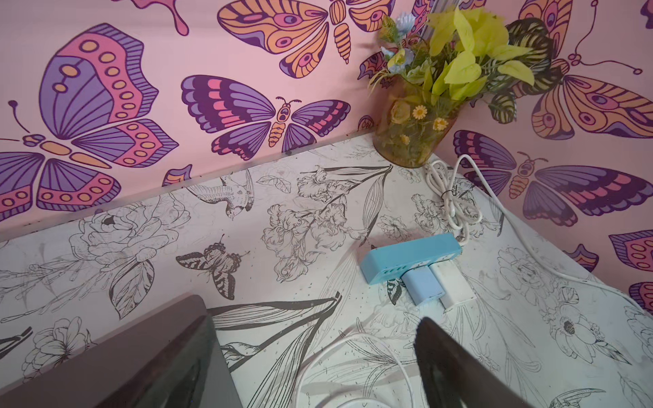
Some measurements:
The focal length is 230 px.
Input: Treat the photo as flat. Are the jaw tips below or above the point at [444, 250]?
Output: below
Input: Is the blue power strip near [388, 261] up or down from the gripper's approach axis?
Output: down
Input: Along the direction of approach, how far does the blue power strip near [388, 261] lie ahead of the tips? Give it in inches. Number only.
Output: 7.2
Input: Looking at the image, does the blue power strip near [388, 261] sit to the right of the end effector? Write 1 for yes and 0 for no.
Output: 1
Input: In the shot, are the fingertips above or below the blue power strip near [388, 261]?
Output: below
